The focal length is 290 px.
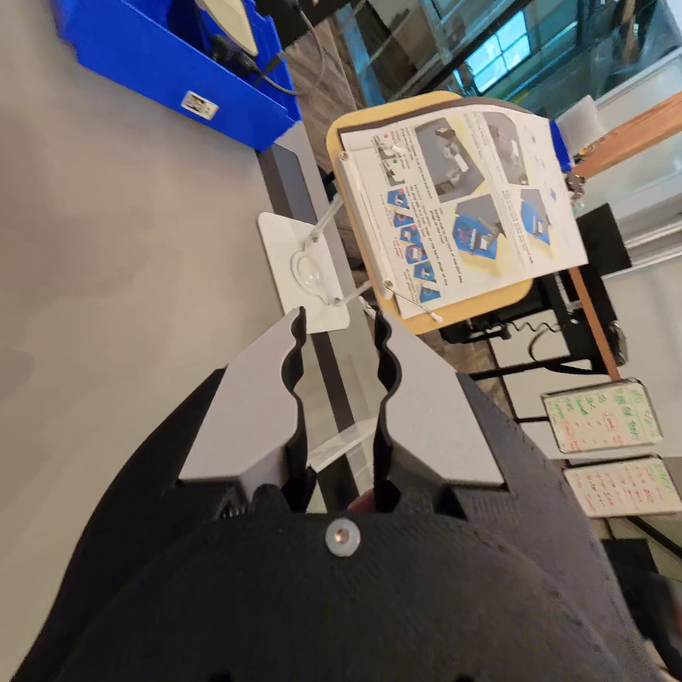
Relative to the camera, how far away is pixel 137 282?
0.325 m

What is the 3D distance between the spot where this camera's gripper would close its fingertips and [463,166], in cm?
40.8

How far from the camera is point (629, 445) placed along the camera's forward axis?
1087 mm

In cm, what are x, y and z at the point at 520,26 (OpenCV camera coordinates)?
(239.0, -418.3, 380.1)

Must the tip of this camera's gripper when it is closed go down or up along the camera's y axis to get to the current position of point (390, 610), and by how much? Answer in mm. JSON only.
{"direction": "down", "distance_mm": 54}

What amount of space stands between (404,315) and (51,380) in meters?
0.380

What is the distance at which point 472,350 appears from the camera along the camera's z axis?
3.671 metres

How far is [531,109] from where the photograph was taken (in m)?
3.732

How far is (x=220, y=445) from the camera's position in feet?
0.227

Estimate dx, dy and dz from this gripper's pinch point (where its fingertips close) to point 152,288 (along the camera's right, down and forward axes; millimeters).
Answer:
(-221, -47, 182)

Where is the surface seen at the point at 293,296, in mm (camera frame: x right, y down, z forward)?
(-82, -76, 493)

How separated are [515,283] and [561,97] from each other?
5020 millimetres

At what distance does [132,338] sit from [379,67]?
5245 mm

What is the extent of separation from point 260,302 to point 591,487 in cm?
155.2

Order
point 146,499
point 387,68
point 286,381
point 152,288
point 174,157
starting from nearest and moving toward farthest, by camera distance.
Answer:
point 146,499 → point 286,381 → point 152,288 → point 174,157 → point 387,68

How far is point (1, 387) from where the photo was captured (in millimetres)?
230

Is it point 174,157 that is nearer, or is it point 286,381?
point 286,381

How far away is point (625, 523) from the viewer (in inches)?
165.22

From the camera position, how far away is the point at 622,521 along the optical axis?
4237 mm

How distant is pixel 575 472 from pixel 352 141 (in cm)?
151.7

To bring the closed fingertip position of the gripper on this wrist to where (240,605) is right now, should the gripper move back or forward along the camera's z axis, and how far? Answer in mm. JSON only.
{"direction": "back", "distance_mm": 111}

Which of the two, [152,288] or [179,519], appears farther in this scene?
[152,288]

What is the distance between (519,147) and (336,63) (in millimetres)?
3718

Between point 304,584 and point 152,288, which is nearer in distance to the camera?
point 304,584

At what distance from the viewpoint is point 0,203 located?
0.261m

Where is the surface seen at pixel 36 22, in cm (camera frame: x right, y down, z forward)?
(-34.5, -36.0, 32.4)

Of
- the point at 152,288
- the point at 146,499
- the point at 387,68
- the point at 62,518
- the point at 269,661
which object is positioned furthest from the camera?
the point at 387,68
